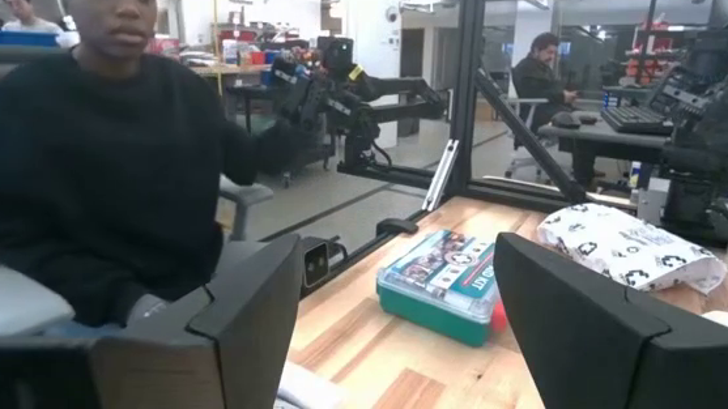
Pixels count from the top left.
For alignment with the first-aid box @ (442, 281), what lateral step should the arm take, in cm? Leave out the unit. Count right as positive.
+7.1

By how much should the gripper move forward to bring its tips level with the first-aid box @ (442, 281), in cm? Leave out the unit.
25.9

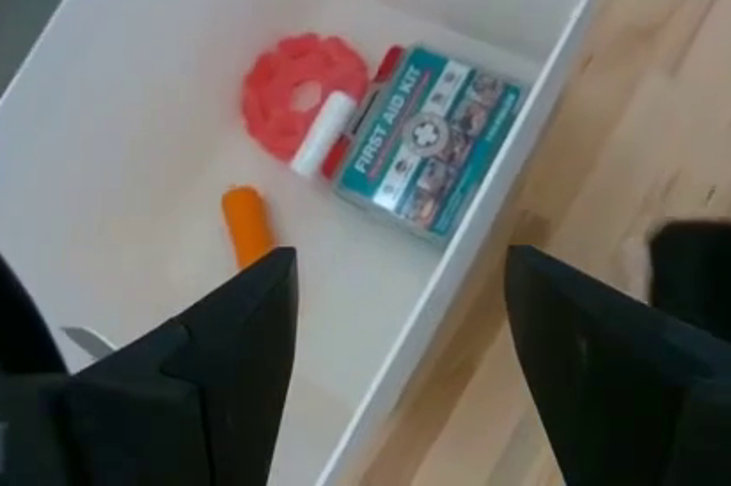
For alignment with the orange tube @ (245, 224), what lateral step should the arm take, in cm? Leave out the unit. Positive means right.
-10.5

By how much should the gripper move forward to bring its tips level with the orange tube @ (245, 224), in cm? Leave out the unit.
35.7

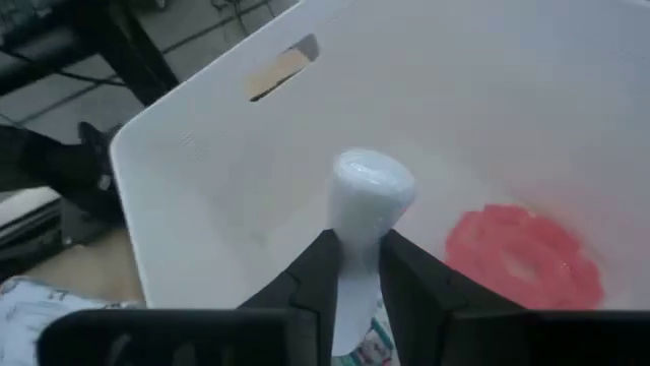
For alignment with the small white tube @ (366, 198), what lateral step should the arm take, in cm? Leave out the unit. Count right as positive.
+0.2

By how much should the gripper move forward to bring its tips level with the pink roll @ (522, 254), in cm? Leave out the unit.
15.2

